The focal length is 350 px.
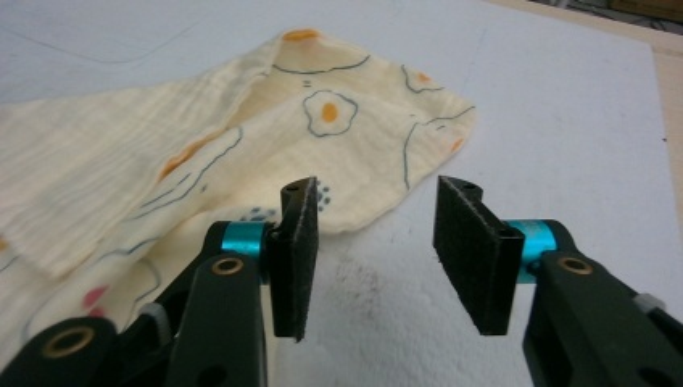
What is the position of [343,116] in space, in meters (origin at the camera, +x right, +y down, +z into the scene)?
(0.002, -0.041, 0.190)

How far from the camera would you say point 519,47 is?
0.26 m

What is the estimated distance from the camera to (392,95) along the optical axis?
21.4cm

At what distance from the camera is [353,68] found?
21.8 centimetres

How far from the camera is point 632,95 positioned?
0.764ft

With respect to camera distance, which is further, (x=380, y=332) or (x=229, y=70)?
(x=229, y=70)

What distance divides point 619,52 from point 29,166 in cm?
39.2

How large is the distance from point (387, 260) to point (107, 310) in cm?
10.4

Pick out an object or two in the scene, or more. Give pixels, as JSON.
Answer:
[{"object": "cloth", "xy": [240, 137]}]

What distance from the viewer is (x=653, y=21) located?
1651 millimetres

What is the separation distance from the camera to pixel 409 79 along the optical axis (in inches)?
8.57

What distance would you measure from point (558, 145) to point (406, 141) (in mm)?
91

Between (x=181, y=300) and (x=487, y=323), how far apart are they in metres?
0.06

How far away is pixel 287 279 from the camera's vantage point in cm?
7.1

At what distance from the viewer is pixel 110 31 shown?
253 mm

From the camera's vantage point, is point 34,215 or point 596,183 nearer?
point 34,215

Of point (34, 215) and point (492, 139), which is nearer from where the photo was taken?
point (34, 215)

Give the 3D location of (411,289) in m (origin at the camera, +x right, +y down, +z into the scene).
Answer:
(0.029, 0.040, 0.146)
